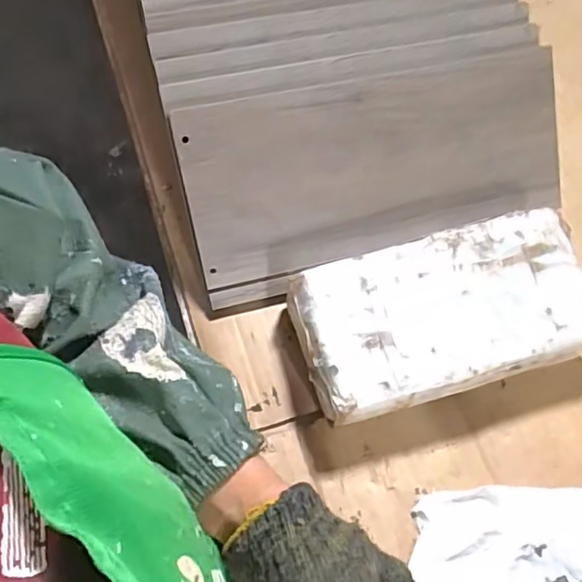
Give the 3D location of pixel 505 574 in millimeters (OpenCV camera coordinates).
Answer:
(139, 183, 384)

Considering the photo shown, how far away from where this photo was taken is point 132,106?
53.7 centimetres

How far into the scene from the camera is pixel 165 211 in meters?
0.493

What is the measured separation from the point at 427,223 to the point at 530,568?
249 mm

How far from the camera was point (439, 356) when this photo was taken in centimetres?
39.1

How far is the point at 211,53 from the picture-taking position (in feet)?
1.407

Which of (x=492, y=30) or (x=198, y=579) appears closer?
(x=198, y=579)

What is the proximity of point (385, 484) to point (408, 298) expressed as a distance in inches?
5.13

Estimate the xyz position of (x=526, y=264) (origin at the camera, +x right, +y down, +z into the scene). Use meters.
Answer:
(0.165, -0.019, 0.418)

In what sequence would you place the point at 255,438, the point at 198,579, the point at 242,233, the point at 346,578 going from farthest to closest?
1. the point at 242,233
2. the point at 255,438
3. the point at 346,578
4. the point at 198,579

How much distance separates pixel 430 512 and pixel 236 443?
16.9cm

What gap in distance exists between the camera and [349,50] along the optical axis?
440 millimetres

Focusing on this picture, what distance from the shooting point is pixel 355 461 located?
41.8 centimetres

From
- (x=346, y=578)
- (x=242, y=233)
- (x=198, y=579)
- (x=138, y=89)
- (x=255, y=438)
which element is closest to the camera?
(x=198, y=579)

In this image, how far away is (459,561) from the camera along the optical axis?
391mm

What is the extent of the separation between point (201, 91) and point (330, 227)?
13.5 cm

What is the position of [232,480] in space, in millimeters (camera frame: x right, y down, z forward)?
(-31, 99, 311)

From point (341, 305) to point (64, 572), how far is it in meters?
0.252

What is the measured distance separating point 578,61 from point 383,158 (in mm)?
275

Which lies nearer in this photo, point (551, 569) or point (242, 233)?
point (551, 569)

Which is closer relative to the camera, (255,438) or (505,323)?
(255,438)

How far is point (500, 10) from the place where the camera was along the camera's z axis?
18.29 inches

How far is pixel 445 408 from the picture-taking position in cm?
43.8
